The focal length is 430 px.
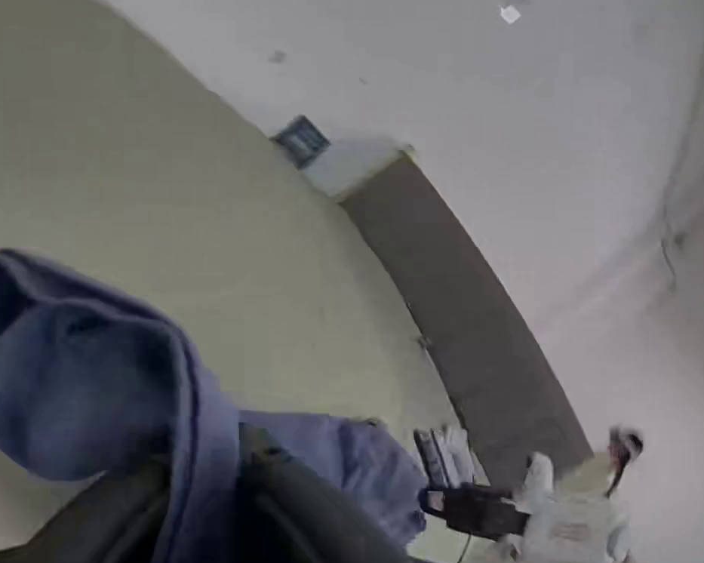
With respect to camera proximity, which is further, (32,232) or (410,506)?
(410,506)

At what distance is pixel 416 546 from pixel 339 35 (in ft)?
3.966

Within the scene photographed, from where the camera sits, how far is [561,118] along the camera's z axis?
1925 mm

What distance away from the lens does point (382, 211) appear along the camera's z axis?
4.711ft

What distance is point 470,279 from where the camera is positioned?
4.084 feet

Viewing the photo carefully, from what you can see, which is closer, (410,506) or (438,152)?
(410,506)

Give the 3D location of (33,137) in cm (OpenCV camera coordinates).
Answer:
(-29.0, -13.6, 30.4)

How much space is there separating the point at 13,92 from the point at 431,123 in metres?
1.466

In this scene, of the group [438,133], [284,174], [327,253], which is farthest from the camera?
[438,133]

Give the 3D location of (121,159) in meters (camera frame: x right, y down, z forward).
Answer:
(-0.262, -0.143, 0.431)

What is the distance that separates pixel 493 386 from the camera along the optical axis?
43.86 inches

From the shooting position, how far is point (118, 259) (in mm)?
337

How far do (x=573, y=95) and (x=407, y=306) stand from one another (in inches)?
56.40

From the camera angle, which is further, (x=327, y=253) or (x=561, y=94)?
(x=561, y=94)

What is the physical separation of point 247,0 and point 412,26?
536 mm

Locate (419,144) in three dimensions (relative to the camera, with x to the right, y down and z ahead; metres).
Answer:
(0.279, -0.520, 1.624)

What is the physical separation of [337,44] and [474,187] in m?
1.143

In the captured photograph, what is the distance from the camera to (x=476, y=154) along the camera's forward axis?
6.041 feet

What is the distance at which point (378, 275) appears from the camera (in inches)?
48.93

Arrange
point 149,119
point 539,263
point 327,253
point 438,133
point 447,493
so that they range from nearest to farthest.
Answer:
point 447,493, point 149,119, point 327,253, point 438,133, point 539,263

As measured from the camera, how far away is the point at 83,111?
41.0cm

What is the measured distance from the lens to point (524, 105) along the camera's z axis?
67.48 inches

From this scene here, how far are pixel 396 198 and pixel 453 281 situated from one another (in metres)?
0.358
